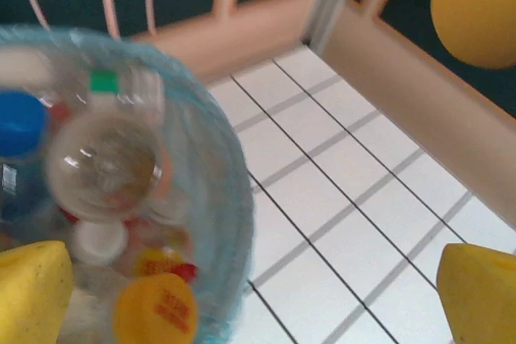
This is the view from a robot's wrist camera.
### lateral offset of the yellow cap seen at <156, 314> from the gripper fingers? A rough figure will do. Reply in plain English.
Looks like 0.04 m to the left.

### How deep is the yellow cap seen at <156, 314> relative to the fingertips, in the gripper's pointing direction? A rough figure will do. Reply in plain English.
Estimated 0.03 m.

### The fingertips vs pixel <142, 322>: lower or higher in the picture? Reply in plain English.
The fingertips are higher in the picture.

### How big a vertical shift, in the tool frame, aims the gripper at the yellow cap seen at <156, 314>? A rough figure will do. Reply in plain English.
Shift 0.06 m down to line up.

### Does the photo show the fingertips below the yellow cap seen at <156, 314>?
No.

